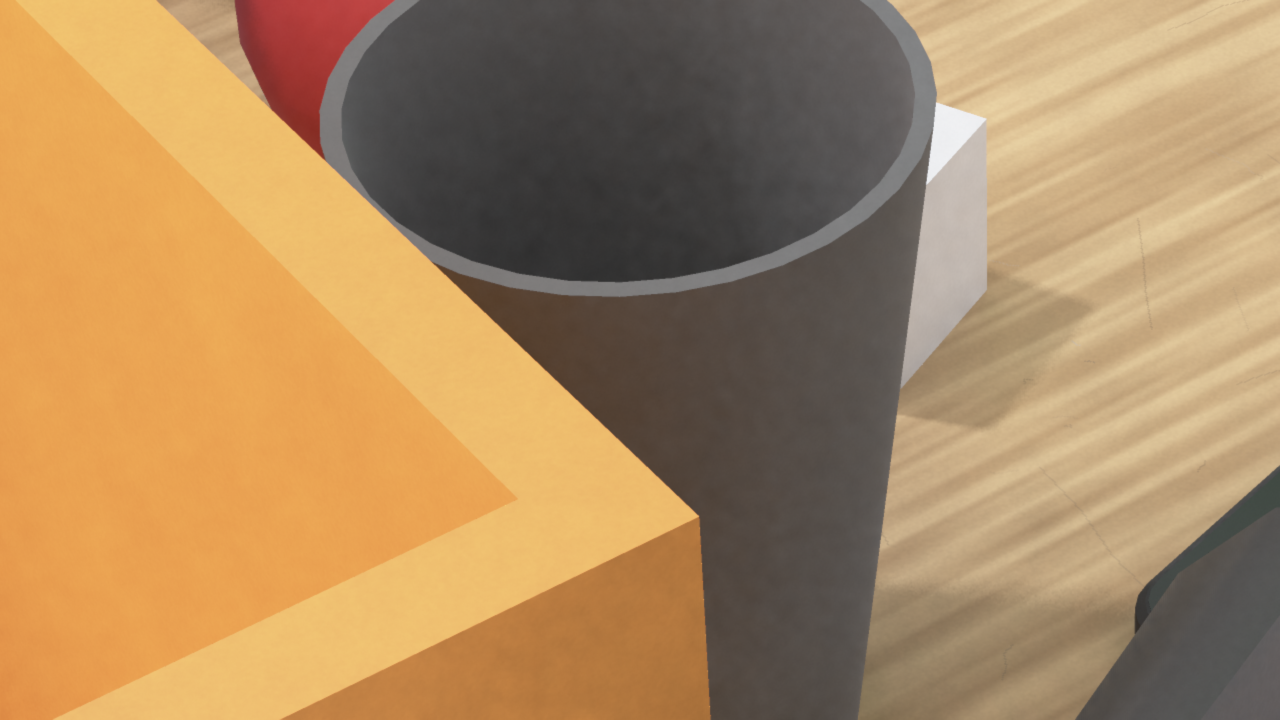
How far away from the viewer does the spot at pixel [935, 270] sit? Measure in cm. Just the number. 75.8
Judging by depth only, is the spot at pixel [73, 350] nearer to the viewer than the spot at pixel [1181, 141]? Yep
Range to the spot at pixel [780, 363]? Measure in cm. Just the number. 61.8
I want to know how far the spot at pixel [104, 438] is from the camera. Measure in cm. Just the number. 60.3
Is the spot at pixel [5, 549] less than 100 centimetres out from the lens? Yep
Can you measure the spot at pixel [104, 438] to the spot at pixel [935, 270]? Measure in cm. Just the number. 19.7
